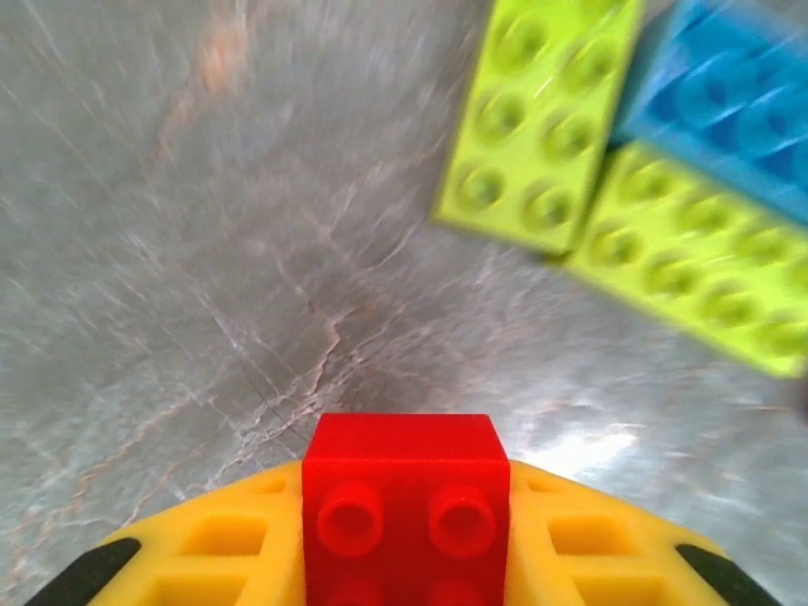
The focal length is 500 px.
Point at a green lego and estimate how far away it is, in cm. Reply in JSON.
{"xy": [523, 167], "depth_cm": 10.9}
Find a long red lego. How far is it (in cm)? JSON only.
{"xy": [405, 491], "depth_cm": 7.5}
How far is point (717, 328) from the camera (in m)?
0.12
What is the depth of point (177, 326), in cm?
12.7
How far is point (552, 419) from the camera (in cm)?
13.6
